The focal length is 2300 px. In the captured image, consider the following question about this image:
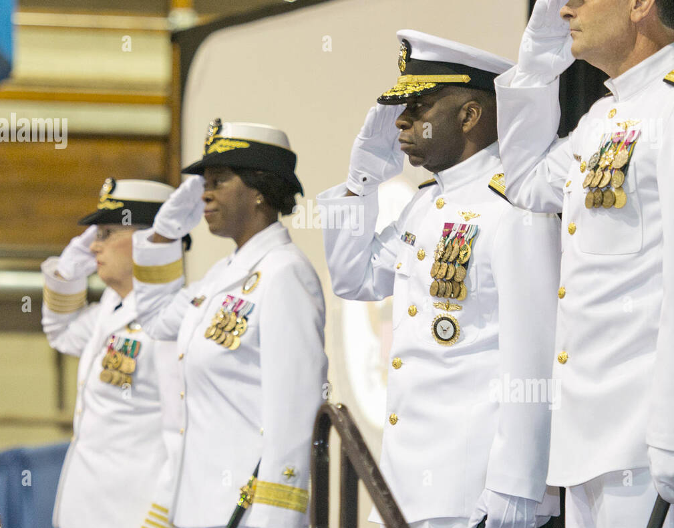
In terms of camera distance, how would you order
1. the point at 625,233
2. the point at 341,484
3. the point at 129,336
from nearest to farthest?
1. the point at 625,233
2. the point at 341,484
3. the point at 129,336

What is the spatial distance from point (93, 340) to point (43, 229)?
7.67m

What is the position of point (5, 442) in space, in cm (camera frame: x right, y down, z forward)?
(-217, 116, 1504)

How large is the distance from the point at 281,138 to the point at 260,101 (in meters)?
3.06

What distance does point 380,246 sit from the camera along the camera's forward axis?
217 inches

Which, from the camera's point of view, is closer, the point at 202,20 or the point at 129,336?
the point at 129,336

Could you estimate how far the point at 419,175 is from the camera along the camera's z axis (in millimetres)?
7851

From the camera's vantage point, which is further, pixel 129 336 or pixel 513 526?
pixel 129 336

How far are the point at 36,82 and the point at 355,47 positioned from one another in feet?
25.3

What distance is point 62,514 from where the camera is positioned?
7.49 metres

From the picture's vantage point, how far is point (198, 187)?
6.86 m

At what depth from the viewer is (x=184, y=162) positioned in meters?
10.1

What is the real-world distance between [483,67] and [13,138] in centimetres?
1083

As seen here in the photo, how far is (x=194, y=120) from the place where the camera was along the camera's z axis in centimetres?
1006

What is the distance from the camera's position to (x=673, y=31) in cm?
425

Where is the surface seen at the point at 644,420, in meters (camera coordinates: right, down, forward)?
(0.51, 0.26, 3.84)

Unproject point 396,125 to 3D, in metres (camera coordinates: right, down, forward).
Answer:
(0.13, -0.31, 5.10)

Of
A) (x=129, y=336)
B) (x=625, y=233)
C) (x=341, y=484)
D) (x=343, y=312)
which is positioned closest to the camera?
(x=625, y=233)

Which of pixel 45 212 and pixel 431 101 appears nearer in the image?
pixel 431 101

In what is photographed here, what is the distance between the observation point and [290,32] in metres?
9.10

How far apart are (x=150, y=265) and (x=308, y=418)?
1746 mm

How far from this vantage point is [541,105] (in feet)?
14.6

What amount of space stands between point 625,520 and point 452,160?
1.33 metres
